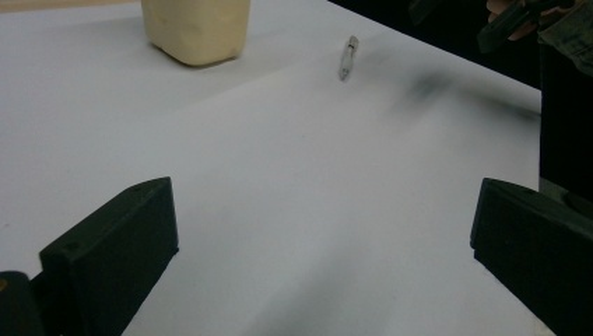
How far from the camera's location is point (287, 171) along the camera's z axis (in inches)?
8.76

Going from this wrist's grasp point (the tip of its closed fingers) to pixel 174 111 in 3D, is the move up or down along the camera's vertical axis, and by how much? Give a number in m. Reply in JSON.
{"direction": "up", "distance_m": 0.052}

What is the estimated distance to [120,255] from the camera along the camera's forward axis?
65 millimetres

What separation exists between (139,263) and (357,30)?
0.528m

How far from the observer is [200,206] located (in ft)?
0.601

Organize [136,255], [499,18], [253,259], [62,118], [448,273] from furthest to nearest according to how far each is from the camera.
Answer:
[499,18] → [62,118] → [448,273] → [253,259] → [136,255]

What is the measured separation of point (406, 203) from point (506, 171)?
14.0 centimetres

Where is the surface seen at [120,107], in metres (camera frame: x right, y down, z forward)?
(-0.135, -0.047, 0.233)

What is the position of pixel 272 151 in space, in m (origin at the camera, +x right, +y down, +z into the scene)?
(-0.018, -0.012, 0.234)

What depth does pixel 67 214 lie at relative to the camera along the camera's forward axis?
0.161 meters

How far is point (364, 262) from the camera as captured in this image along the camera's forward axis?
18.0 cm

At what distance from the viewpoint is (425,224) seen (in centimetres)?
21.4

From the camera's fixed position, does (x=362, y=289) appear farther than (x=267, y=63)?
No

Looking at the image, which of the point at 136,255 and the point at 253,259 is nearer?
the point at 136,255

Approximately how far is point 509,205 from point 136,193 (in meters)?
0.094

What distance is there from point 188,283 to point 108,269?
0.096 meters

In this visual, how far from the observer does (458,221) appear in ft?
0.733

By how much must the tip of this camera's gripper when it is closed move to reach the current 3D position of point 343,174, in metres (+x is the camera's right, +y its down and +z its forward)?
(0.027, -0.001, 0.121)

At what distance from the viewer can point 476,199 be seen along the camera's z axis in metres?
0.248

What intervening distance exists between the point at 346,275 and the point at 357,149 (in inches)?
4.79

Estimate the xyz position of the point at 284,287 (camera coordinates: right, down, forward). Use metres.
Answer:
(-0.005, 0.063, 0.158)

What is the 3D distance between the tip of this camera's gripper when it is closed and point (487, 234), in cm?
5.3

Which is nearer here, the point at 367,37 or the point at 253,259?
the point at 253,259

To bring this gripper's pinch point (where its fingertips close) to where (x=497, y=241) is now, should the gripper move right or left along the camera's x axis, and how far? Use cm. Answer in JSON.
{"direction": "right", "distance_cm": 4.3}

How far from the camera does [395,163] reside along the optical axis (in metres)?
0.260

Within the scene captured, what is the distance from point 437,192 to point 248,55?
0.814 feet

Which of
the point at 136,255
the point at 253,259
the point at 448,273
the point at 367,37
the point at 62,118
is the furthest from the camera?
the point at 367,37
